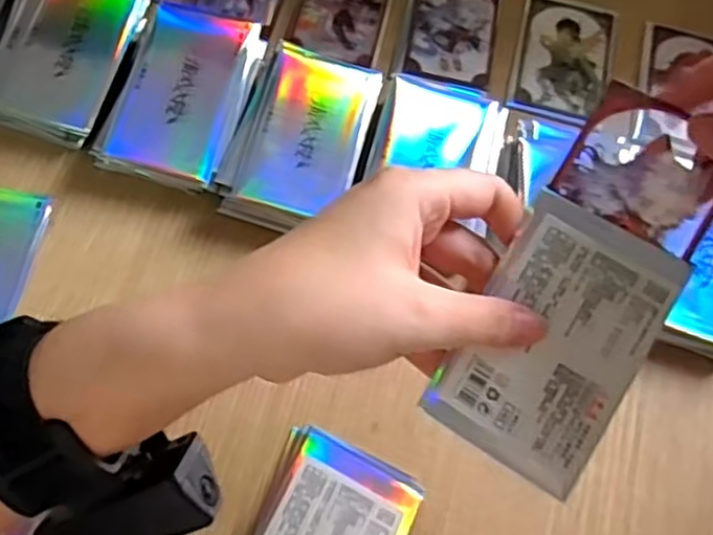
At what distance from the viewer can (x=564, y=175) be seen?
28.0 cm

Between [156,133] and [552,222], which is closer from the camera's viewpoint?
[552,222]

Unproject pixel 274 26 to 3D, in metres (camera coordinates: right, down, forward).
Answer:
(-0.051, -0.151, 0.443)

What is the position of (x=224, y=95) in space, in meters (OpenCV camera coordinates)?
(-0.073, -0.095, 0.393)

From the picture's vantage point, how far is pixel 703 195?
0.27m

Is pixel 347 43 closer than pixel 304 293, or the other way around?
pixel 304 293

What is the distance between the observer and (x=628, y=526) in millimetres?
376

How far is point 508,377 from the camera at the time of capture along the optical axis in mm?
279

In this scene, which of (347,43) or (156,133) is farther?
(347,43)

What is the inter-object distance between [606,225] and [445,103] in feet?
0.53

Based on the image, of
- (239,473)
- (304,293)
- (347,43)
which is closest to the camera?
(304,293)

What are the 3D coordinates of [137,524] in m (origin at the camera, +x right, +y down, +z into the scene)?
(-0.086, 0.099, 0.293)

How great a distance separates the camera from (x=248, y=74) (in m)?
0.40

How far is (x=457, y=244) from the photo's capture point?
0.29 metres

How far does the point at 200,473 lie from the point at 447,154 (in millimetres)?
217

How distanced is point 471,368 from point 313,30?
0.843 ft

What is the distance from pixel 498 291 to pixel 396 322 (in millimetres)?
59

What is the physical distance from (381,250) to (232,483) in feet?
0.56

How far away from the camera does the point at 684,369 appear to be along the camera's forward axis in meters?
0.41

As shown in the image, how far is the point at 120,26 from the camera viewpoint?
405mm

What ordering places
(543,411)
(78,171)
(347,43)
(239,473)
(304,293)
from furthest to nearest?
1. (347,43)
2. (78,171)
3. (239,473)
4. (543,411)
5. (304,293)

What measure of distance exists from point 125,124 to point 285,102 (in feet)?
0.29

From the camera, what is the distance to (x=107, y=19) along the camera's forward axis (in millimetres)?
403
